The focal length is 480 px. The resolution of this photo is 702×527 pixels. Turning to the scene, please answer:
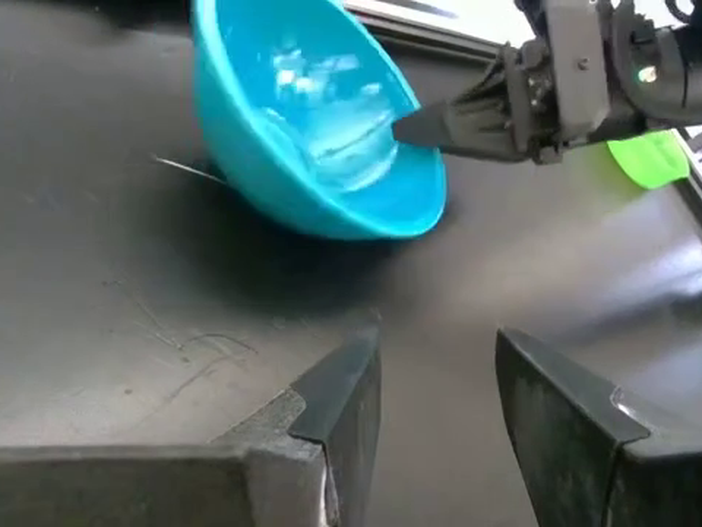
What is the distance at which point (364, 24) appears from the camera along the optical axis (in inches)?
14.73

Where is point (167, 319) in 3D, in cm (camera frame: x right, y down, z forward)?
(-7.9, 2.4, 21.2)

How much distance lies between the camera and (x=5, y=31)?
0.24 metres

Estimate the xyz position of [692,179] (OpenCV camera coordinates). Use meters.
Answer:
(0.410, -0.101, 0.529)

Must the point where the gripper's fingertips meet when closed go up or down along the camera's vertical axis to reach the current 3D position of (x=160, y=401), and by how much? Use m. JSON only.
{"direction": "down", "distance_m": 0.035}

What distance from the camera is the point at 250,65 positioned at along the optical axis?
266 mm

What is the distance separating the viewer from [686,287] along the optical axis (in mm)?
430

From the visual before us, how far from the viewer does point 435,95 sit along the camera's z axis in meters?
0.39

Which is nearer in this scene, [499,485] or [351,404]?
[351,404]

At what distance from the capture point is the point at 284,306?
240mm

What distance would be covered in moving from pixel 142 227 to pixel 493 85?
0.626 ft

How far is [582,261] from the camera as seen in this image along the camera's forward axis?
372mm

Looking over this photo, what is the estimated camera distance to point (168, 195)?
24.2 centimetres

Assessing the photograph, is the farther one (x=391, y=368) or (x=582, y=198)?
(x=582, y=198)

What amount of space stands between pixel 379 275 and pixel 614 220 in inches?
11.29

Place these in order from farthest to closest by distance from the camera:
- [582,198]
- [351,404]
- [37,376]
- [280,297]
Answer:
1. [582,198]
2. [280,297]
3. [37,376]
4. [351,404]

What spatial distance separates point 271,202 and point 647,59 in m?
0.20

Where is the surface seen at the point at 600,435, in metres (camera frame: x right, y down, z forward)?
(0.032, 0.022, 0.058)

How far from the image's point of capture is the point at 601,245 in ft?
1.30

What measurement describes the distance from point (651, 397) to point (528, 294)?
0.404 ft

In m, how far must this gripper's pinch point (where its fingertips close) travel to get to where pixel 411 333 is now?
0.16

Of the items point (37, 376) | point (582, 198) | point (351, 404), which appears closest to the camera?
point (351, 404)

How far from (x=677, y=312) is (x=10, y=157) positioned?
485 millimetres

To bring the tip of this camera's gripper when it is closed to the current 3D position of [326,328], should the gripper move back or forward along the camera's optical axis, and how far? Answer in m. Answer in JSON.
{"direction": "forward", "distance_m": 0.136}

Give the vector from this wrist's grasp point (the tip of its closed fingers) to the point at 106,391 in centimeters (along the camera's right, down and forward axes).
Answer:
(-11.4, 2.9, 8.2)

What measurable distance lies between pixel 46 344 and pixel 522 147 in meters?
0.23
